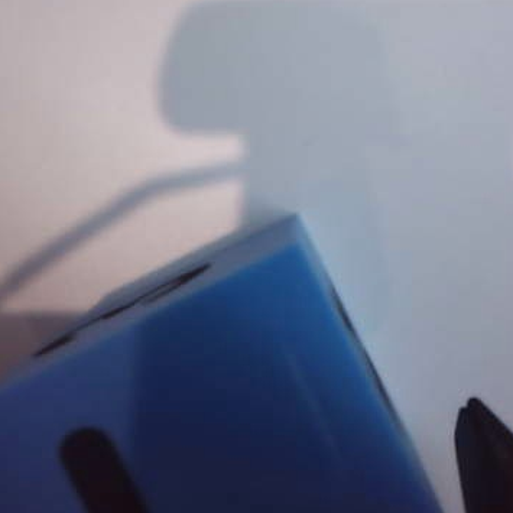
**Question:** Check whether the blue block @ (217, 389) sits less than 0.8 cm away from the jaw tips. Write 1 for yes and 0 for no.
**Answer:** 0

